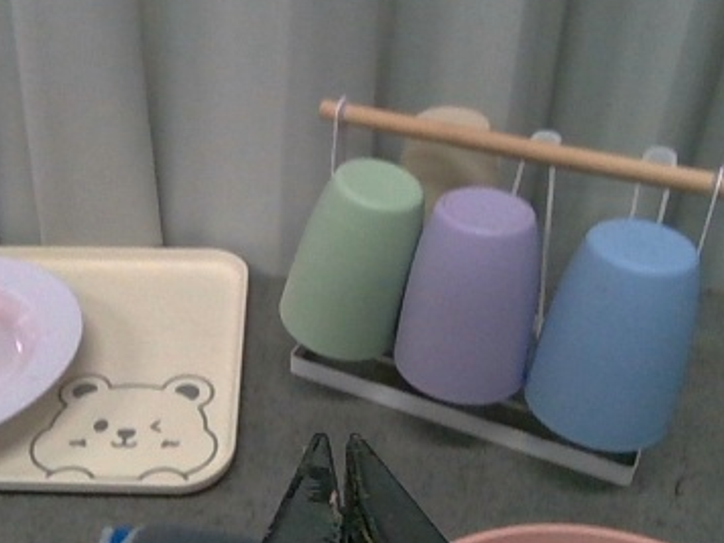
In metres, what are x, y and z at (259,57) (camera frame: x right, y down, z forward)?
(-0.076, -0.156, 0.586)

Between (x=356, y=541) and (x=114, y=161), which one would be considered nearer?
(x=356, y=541)

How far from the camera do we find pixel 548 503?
1.603 ft

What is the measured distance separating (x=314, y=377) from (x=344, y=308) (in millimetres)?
98

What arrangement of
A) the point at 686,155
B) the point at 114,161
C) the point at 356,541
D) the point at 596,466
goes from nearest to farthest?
the point at 356,541 → the point at 596,466 → the point at 114,161 → the point at 686,155

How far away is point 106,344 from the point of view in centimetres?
57.8

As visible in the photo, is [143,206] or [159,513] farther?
[143,206]

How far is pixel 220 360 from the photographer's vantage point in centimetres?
57.3

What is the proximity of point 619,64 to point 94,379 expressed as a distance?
17.70 inches

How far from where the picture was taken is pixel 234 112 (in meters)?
0.616

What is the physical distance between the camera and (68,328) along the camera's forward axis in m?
0.540

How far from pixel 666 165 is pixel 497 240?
0.117 meters

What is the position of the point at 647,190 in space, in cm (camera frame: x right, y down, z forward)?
(17.3, -5.0, 52.4)

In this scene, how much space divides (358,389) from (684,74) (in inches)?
12.93

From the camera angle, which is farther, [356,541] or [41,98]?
[41,98]

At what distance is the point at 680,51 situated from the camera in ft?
1.978

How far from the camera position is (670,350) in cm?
42.5

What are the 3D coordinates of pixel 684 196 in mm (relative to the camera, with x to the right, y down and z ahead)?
(188, -44, 507)

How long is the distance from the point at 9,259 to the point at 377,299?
311 mm

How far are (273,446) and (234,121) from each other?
0.256 m

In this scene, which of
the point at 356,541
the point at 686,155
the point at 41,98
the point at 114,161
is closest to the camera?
the point at 356,541

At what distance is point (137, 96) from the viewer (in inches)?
23.87

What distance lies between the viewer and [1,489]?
1.466 feet
